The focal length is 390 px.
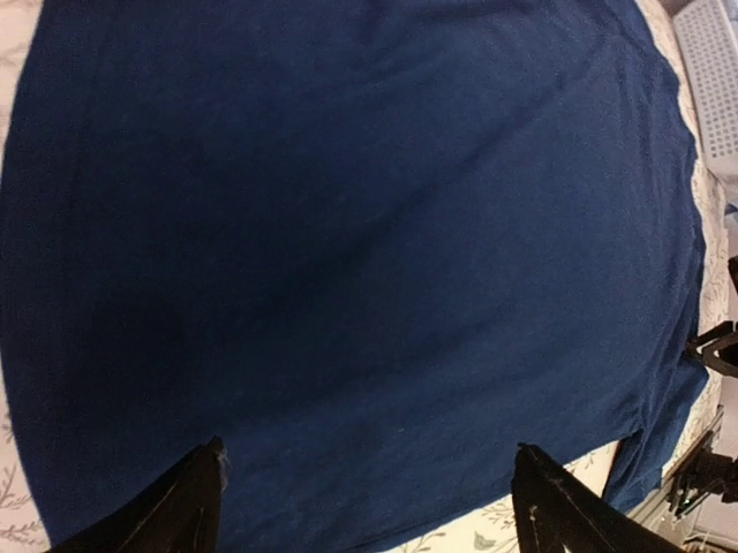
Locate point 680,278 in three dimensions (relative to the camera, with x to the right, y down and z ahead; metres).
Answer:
(0.333, 0.007, 0.323)

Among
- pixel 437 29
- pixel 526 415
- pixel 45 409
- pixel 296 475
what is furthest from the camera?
pixel 526 415

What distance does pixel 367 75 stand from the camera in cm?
16.0

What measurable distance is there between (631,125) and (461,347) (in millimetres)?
276

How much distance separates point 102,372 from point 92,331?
0.049 ft

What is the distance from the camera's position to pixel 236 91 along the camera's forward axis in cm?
13.5

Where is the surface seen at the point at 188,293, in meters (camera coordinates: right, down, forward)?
(-0.062, 0.008, 0.128)

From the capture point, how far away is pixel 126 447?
11.4 centimetres

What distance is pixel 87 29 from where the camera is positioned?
0.346 feet

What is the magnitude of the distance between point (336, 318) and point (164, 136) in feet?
0.312

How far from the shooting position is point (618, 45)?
0.951 feet

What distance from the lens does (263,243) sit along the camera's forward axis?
14.0cm

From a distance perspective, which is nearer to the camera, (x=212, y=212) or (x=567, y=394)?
(x=212, y=212)

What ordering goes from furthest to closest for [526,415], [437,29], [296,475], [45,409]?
[526,415] → [437,29] → [296,475] → [45,409]

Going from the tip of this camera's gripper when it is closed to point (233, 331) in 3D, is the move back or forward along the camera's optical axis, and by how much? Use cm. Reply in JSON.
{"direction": "forward", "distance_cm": 4.1}

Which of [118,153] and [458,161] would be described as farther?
[458,161]

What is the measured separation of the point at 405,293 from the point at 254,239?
6.8cm

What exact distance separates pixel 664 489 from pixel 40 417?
24.49 inches

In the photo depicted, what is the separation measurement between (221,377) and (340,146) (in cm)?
10.1

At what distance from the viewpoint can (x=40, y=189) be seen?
102mm

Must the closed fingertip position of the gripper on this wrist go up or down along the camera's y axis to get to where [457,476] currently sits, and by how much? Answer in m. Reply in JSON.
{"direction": "down", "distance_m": 0.055}

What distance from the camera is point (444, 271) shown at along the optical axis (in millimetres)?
177

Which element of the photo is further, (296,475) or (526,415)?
(526,415)

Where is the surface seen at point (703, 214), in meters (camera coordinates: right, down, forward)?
(0.470, -0.078, 0.402)

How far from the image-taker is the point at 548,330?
0.214 meters

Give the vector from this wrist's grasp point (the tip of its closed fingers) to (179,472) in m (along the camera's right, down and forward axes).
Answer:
(-0.043, -0.006, -0.019)

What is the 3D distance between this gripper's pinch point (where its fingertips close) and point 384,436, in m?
0.072
